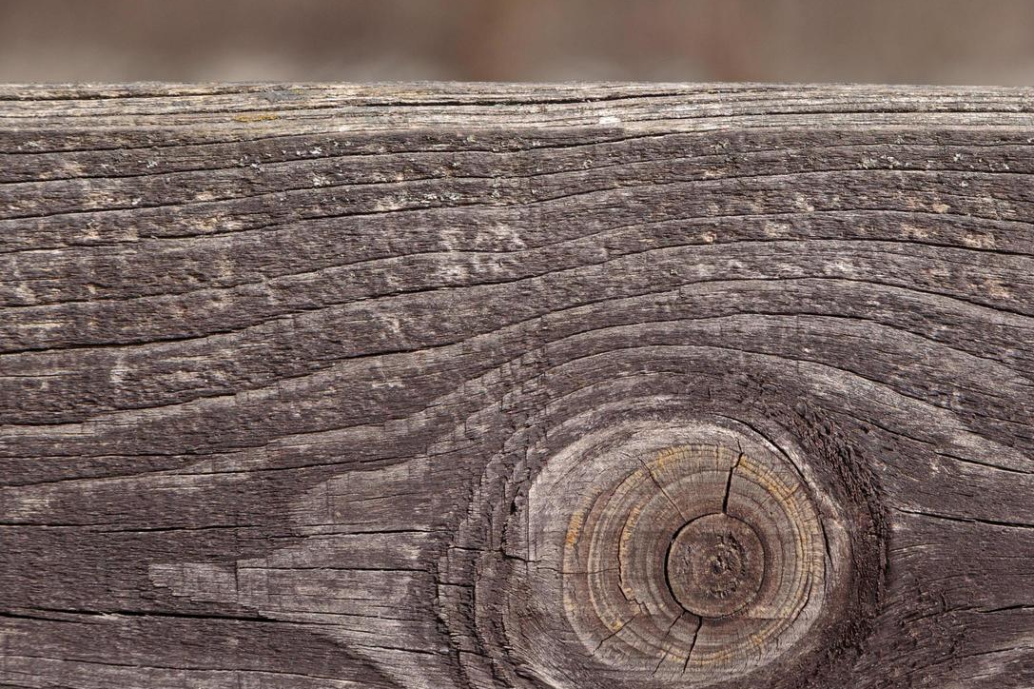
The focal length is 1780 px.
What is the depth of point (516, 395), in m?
0.237
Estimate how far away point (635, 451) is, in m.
0.237
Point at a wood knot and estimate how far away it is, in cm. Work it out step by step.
Location: (670, 564)
Opposite edges: (475, 600), (849, 531)
Size in pixels = √((849 - 475)² + (600 - 531)²) = 380 px
True size ≈ 5.1 cm
Distance = focal length × true size / size in pixels = 1780 × 5.1 / 380 = 23.9 cm
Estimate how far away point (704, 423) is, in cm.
23.7
